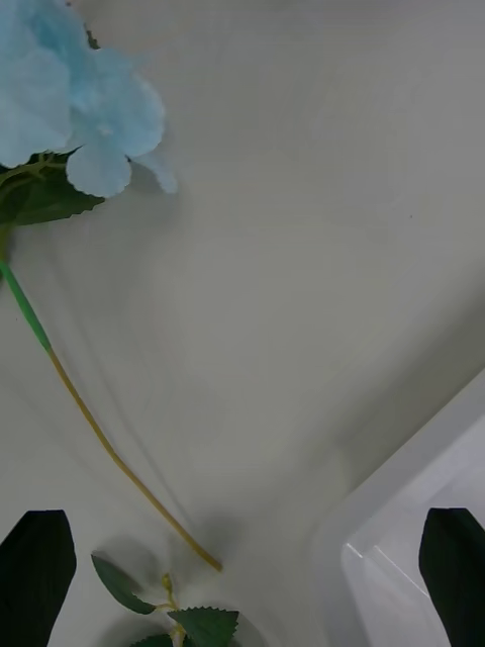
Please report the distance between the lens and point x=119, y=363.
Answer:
About 21.2 cm.
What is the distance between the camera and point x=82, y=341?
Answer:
About 21.2 cm.
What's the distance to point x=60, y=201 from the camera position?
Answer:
About 20.5 cm.
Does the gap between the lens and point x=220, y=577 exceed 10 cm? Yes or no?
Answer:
Yes.
